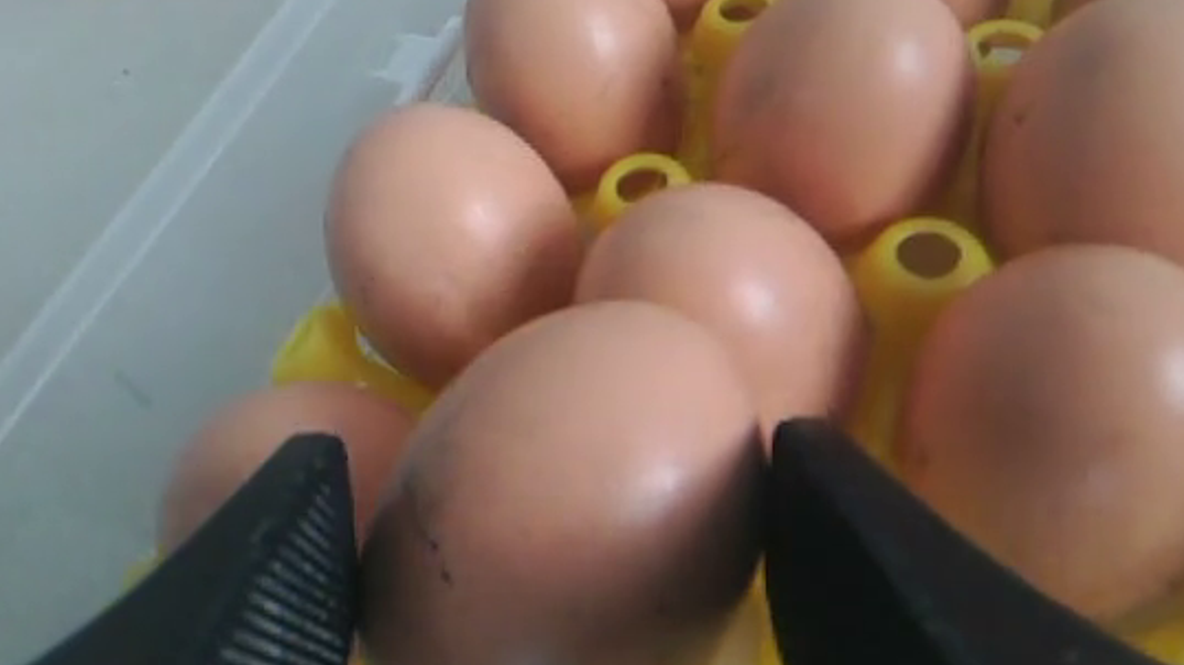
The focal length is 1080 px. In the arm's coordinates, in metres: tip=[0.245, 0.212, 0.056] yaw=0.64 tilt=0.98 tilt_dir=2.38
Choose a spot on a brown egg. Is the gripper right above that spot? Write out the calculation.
Brown egg: pixel (546, 604)
Where the gripper would land: (555, 511)
Error right in the picture ~ 0.002 m
Error up in the picture ~ -0.013 m
Picture right, in the arm's axes = (cos(yaw), sin(yaw)) = (cos(0.64), sin(0.64)) = (0.802, 0.597)
Picture up, in the arm's axes = (-sin(yaw), cos(yaw)) = (-0.597, 0.802)
Move = error right * picture right + error up * picture up = 0.002 * (0.802, 0.597) + (-0.013) * (-0.597, 0.802) = (0.009, -0.009) m
Target = tip + move = (0.245, 0.212) + (0.009, -0.009) = (0.254, 0.203) m
Length of the move = sqrt(0.009**2 + (-0.009)**2) = 0.013 m
Lined up (within 0.02 m)? 0.013 < 0.02, so yes
